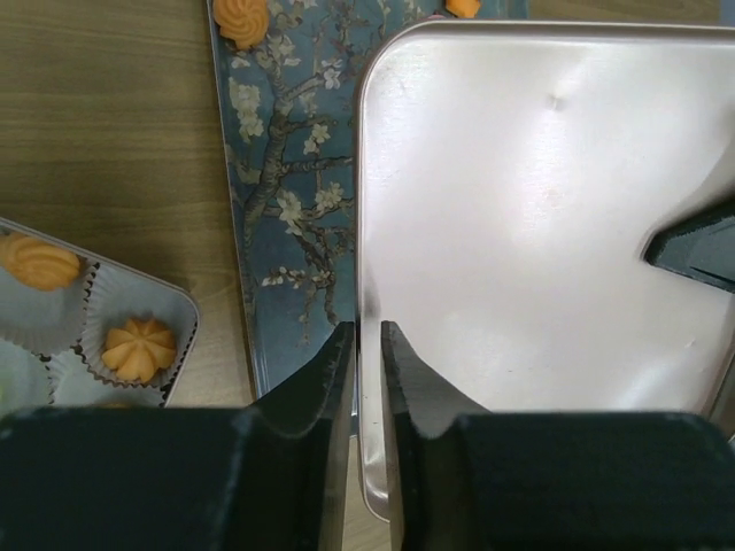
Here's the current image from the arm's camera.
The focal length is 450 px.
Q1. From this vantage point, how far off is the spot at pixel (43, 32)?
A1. 27.6 centimetres

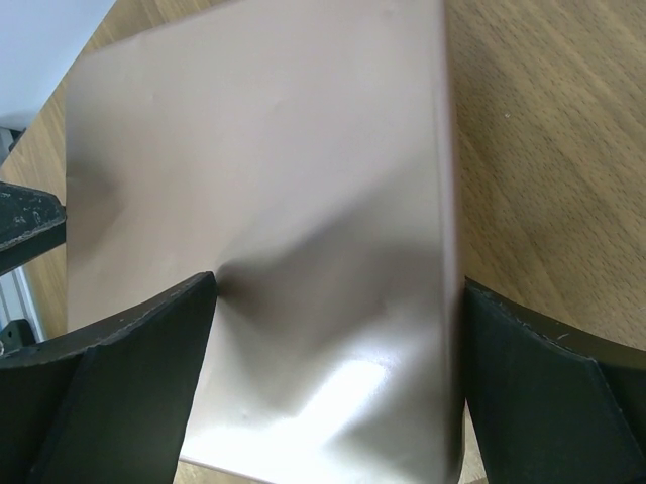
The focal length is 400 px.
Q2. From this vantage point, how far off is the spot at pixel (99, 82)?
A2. 17.9 centimetres

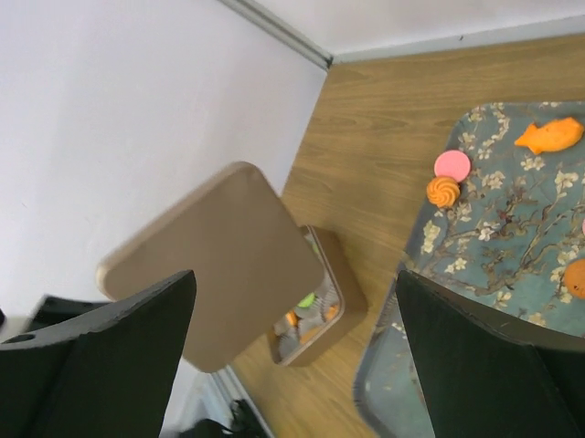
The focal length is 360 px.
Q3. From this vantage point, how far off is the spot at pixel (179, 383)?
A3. 88.8 centimetres

